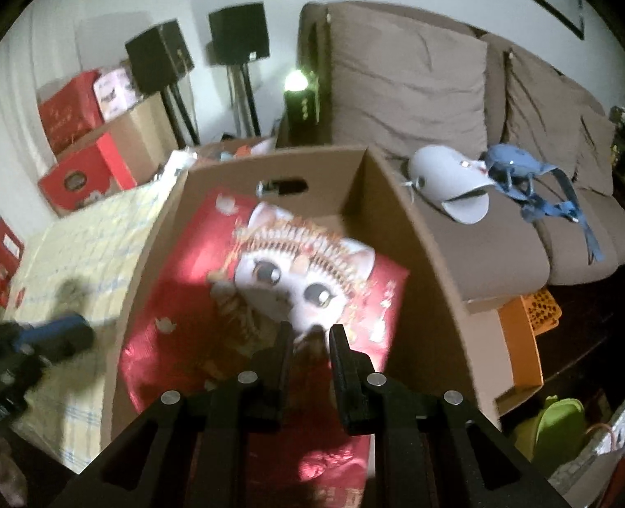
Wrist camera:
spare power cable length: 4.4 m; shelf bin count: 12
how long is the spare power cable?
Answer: The spare power cable is 4.4 m long.
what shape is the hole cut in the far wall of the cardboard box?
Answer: rounded oblong slot
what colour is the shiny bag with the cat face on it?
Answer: red
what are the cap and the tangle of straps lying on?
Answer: They're lying on the seat of a sofa.
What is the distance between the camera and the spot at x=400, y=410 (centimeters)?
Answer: 5.9 centimeters
